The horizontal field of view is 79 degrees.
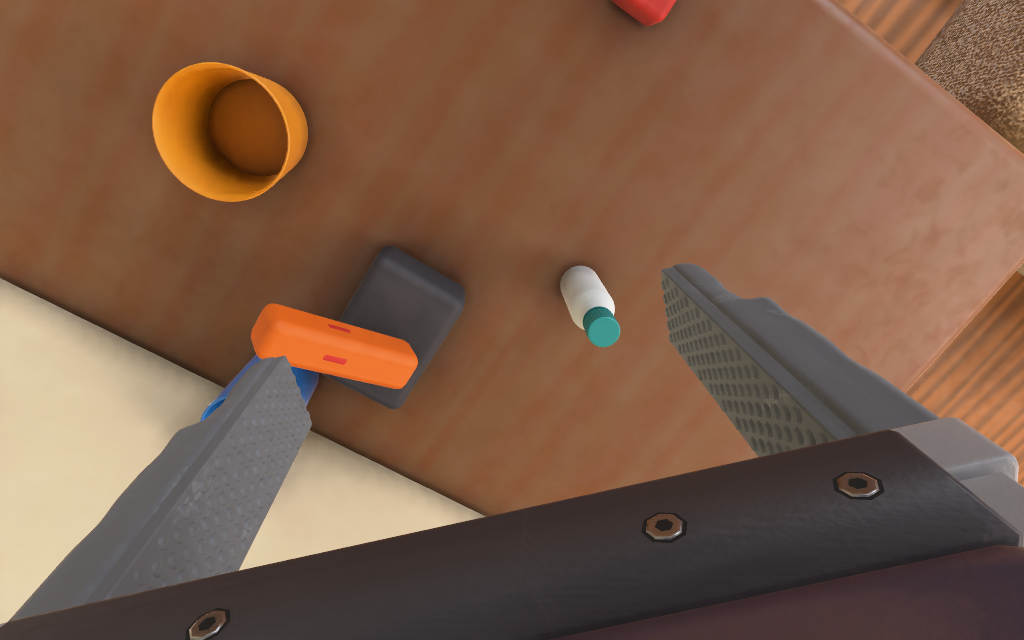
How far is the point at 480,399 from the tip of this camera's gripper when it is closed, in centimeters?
46.8

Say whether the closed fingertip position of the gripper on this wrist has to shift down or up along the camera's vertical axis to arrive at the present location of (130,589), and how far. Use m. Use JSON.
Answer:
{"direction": "down", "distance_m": 0.035}

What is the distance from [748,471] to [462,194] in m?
0.53

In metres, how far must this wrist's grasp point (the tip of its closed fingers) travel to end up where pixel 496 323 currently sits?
0.43

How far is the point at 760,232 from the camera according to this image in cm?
60.0

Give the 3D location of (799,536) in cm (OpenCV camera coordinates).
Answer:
(2.8, 2.1, 6.1)

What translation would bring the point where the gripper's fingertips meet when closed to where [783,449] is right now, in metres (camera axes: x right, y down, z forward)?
(0.057, 0.015, -0.074)

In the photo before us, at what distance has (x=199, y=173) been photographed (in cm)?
50.1

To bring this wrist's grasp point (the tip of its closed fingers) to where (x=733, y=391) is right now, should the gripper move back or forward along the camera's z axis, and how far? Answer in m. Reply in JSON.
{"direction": "back", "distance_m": 0.052}

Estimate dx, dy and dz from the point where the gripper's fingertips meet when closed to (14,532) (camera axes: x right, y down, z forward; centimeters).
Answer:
(-30.4, 12.5, 20.7)

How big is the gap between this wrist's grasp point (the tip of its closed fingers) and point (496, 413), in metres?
0.48

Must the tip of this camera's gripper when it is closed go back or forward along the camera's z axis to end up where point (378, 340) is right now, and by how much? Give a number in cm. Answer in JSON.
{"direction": "forward", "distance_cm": 31.8}

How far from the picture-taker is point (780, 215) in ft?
1.95

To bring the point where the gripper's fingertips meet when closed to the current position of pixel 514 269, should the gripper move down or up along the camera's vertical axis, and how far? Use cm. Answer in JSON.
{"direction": "up", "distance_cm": 5.7}

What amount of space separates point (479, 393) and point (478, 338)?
0.06m

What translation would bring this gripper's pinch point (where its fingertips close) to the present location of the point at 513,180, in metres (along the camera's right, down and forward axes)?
(0.011, -0.136, 0.387)

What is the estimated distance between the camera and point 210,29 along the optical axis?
1.700 ft

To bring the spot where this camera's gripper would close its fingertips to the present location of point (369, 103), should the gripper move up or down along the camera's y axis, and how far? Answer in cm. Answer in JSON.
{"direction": "up", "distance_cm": 19.7}

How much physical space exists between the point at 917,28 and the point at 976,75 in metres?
0.59

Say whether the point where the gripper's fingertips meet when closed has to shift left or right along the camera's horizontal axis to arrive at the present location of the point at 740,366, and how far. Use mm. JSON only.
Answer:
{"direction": "right", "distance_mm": 56}
